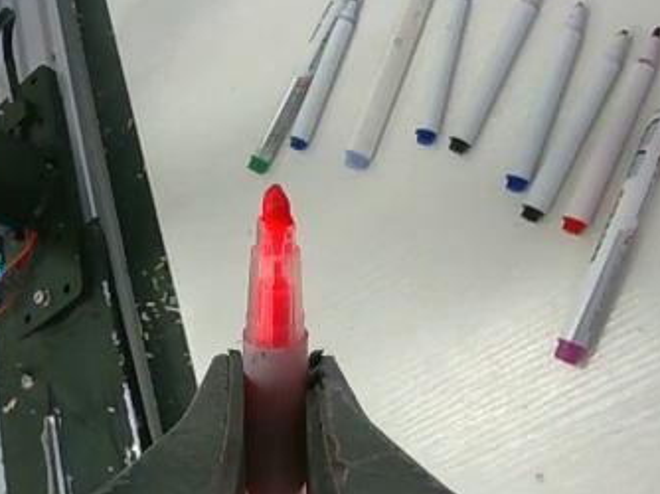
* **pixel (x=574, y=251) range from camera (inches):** 12.1
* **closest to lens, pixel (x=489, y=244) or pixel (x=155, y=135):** pixel (x=489, y=244)
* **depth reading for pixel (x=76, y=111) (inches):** 20.7
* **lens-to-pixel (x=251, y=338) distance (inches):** 5.0
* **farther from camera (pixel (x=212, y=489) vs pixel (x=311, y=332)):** pixel (x=311, y=332)
